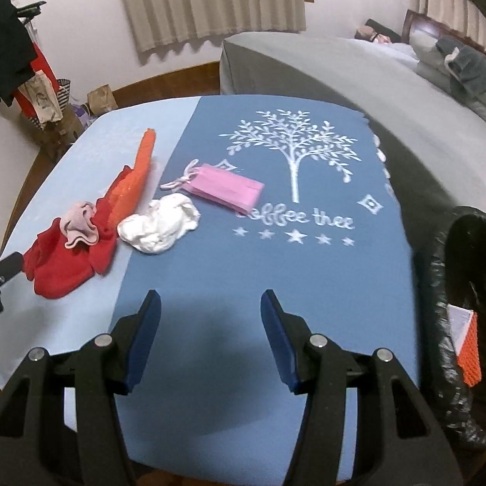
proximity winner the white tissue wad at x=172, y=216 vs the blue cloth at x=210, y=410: blue cloth
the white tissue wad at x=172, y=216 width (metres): 0.043
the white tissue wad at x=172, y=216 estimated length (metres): 0.074
